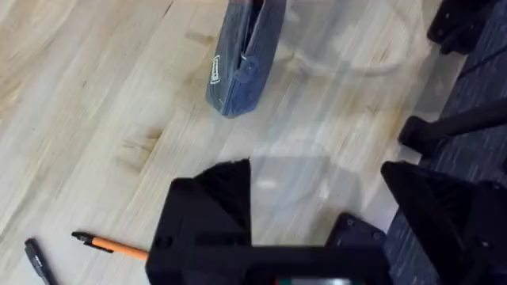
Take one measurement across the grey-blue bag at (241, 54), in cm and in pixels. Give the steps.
Actual size ≈ 7.6 cm
Endpoints: (217, 48), (272, 62)
Apparent size = sqrt((272 - 217)^2 + (62 - 48)^2) = 57 px
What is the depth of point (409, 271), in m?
1.17
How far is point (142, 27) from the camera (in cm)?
45.3
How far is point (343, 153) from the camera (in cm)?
42.6
